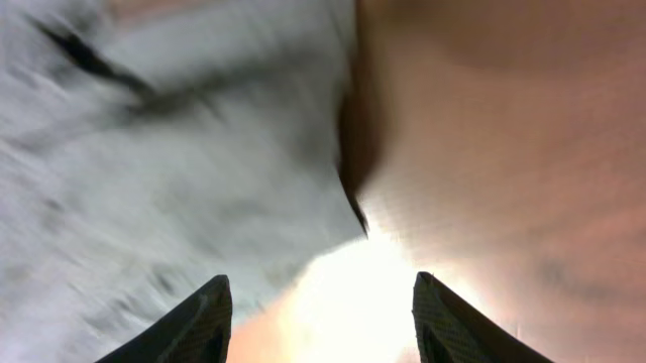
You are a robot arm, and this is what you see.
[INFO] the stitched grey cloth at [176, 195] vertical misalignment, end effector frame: 0.040 metres down
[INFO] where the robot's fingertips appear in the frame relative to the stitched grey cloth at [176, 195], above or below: below
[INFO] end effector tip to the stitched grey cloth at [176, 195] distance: 0.185 metres
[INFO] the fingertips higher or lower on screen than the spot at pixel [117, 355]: higher
